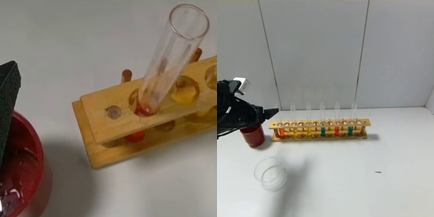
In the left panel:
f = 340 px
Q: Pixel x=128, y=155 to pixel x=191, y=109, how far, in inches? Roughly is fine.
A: About 3 in.
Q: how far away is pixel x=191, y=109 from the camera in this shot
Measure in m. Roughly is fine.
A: About 0.24 m.
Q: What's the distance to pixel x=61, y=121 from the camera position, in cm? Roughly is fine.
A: About 33 cm.
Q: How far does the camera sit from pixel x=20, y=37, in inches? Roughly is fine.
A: About 14 in.
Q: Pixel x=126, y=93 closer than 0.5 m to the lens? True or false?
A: True.
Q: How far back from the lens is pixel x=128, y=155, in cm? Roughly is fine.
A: About 30 cm.
